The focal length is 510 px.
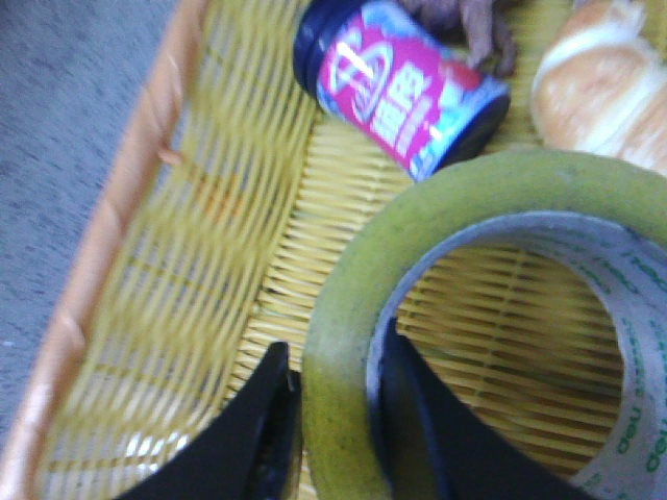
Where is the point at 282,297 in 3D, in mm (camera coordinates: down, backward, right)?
(26, -222, -20)

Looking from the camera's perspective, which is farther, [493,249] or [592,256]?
[493,249]

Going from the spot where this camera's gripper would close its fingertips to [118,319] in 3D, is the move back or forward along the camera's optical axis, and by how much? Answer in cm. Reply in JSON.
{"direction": "forward", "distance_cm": 6.3}

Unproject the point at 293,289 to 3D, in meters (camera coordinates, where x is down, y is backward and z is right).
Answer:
(0.022, -0.222, -0.016)

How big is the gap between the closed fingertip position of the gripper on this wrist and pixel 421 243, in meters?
0.036

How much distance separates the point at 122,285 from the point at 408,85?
0.412 feet

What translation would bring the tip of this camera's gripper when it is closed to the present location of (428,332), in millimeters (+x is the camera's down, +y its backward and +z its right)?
(7, -92, 37)

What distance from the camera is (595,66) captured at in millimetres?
185

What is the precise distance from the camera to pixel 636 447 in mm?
144

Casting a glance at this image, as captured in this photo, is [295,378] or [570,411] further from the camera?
[570,411]

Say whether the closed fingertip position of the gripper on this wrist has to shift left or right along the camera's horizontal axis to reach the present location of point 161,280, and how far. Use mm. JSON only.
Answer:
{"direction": "left", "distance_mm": 66}

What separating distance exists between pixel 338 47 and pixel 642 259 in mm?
131

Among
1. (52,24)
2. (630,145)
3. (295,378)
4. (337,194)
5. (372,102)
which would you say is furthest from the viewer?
(52,24)

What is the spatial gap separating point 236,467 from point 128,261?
5.09 inches

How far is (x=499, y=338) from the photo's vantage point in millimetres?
203

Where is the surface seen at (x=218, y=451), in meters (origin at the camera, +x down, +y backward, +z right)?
(0.030, -0.073, -0.016)

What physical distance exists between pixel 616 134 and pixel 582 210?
82mm

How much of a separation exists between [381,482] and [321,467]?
0.51 inches

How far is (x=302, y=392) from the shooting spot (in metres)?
0.112

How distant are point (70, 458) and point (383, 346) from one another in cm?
12.0

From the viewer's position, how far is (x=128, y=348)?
0.597ft

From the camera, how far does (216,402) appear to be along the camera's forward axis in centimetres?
20.6

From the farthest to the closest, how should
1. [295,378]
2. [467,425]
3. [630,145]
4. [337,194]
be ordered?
[337,194] > [630,145] > [295,378] > [467,425]

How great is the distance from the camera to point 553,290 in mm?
204

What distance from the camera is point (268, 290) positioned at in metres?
0.224

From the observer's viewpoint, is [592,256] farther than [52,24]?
No

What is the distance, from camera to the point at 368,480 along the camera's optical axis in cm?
10.7
